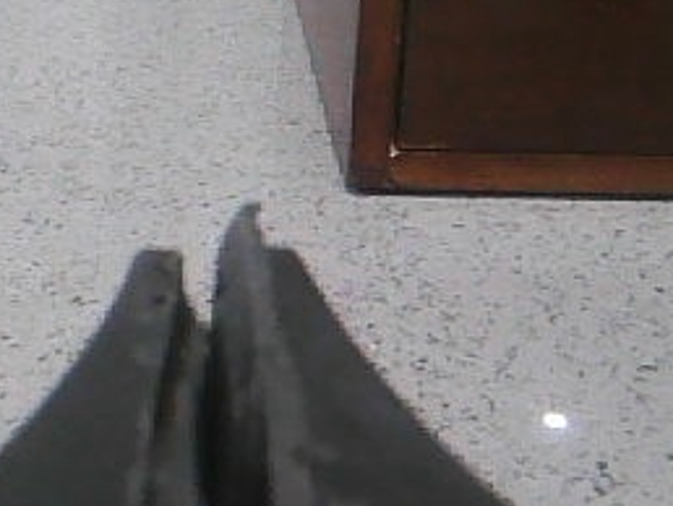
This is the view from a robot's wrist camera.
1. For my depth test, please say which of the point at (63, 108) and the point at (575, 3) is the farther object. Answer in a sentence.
The more distant is the point at (63, 108).
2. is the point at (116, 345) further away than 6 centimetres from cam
Yes.
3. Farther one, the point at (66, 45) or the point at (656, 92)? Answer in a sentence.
It would be the point at (66, 45).
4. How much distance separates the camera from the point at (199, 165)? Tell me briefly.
Looks like 38.9 centimetres.
